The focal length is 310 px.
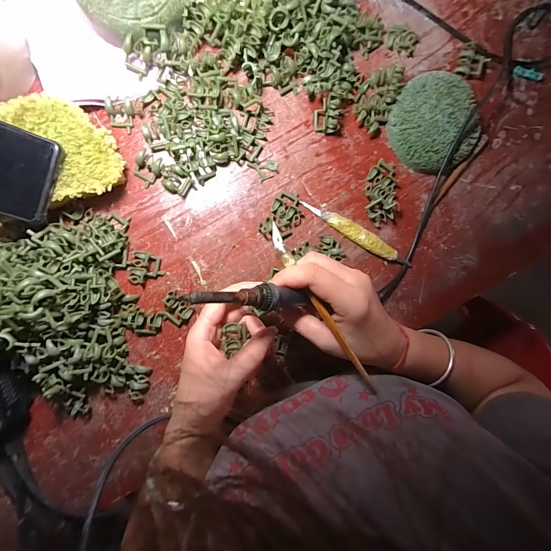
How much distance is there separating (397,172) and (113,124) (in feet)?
1.051

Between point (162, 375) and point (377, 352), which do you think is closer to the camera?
point (377, 352)

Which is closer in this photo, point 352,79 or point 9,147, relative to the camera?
point 9,147

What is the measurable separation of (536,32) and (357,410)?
503 millimetres

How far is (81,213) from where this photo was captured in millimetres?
323

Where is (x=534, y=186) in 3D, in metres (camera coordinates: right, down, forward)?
(0.333, -0.115, 0.399)

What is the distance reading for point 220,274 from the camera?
351 mm

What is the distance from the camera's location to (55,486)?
341 mm

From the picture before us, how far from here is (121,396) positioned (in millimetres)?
346

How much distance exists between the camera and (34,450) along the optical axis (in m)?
0.337

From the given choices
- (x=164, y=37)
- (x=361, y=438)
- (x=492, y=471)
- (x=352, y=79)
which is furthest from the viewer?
(x=352, y=79)

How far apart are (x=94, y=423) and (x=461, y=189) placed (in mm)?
512

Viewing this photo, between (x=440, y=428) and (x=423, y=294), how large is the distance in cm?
18.5

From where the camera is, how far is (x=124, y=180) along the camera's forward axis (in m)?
0.328

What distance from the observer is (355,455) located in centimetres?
24.6

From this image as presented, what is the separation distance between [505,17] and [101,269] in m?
0.555

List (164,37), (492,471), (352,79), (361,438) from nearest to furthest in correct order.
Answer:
1. (492,471)
2. (361,438)
3. (164,37)
4. (352,79)

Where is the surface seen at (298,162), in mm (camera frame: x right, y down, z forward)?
(26, -128, 352)

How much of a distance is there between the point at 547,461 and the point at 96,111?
493 mm

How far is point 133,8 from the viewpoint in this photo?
0.287m

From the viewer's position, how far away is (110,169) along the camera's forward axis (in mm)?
300

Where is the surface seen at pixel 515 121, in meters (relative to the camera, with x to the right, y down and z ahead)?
(0.300, -0.192, 0.388)

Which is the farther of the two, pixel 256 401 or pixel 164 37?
pixel 256 401
